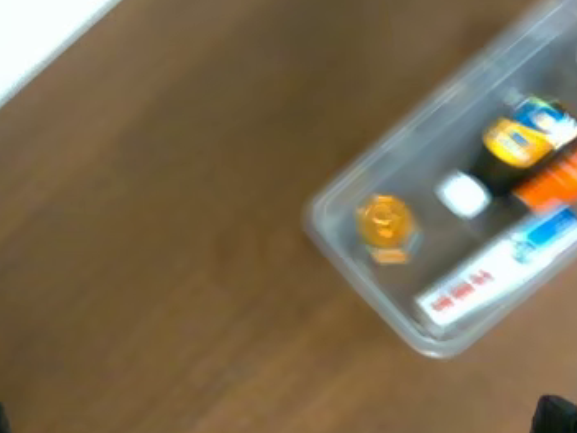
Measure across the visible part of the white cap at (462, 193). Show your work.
Real size ≈ 3.5 cm
Opposite edges: (446, 177), (479, 210)
Apparent size = √((479 − 446)² + (210 − 177)²) = 47 px
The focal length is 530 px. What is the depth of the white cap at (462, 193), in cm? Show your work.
Distance = focal length × real size / apparent size = 530 × 3.5 / 47 = 39.5 cm
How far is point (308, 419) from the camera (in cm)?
41.3
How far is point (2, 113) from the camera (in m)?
0.59
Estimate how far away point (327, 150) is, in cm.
48.0
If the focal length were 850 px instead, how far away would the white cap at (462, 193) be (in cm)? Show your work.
Distance = focal length × real size / apparent size = 850 × 3.5 / 47 = 63.3 cm
